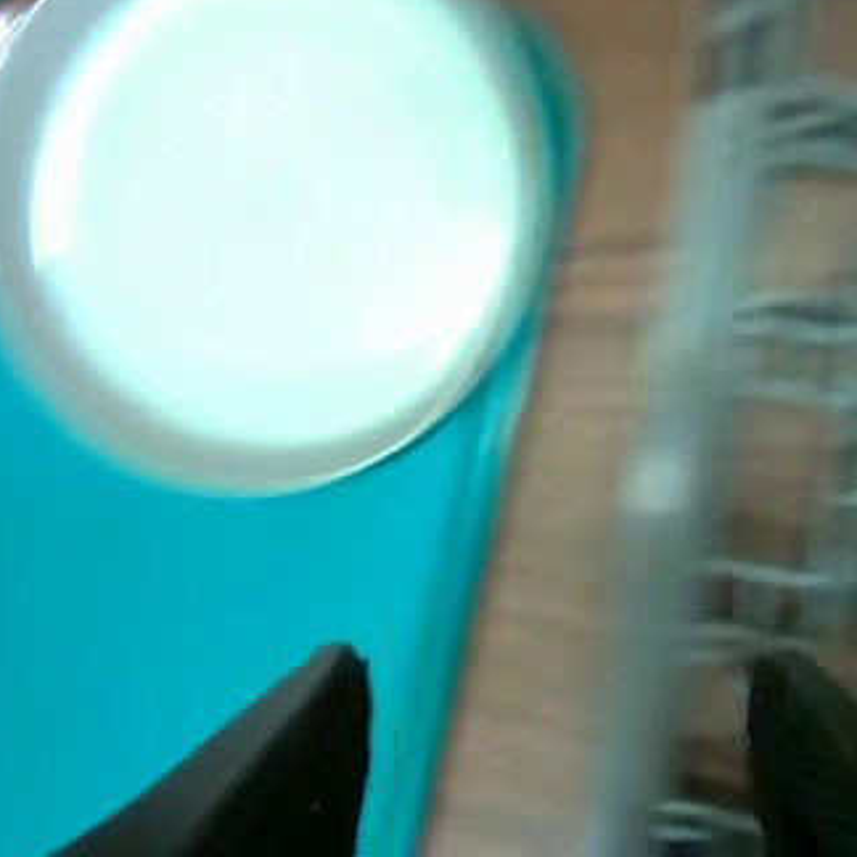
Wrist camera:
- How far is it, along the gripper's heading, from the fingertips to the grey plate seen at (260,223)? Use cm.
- That'd be 21.6 centimetres.
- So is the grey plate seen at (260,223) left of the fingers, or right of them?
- Looks like left.
